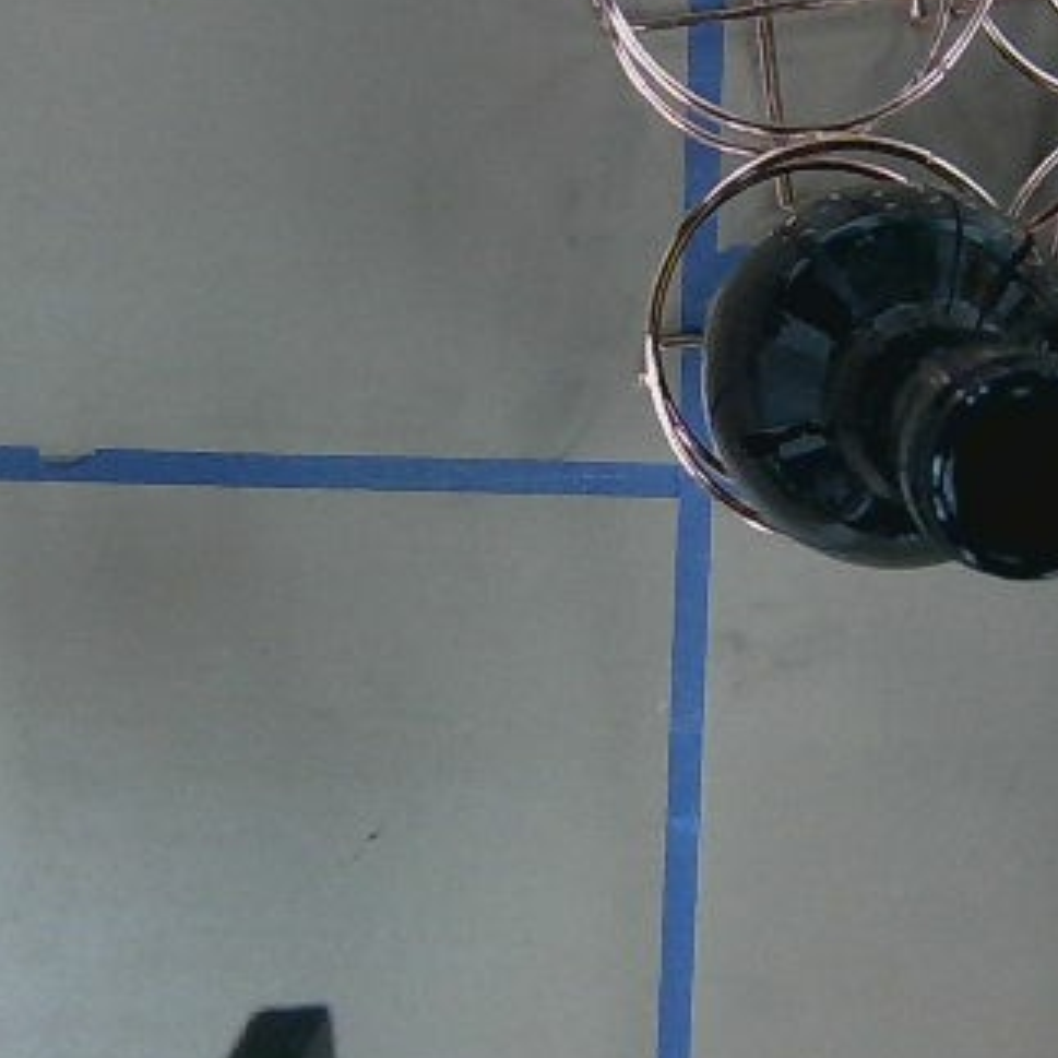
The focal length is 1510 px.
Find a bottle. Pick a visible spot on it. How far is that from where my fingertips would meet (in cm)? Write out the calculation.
Where the fingertips would meet: at (790, 1032), depth: about 16.0 cm
Bottle: at (912, 407), depth: about 20.5 cm
Forward = object depth - fingertip depth = 20.5 - 16.0 = 4.5 cm
Right of the fingertips: about 2.0 cm
Down from the fingertips: about -6.7 cm
Total distance = sqrt(forward^2 + right^2 + down^2) = sqrt(4.5^2 + 2.0^2 + (-6.7)^2) = 8.3 cm
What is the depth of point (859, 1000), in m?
0.46
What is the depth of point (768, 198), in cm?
42.9
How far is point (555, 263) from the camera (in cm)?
43.1
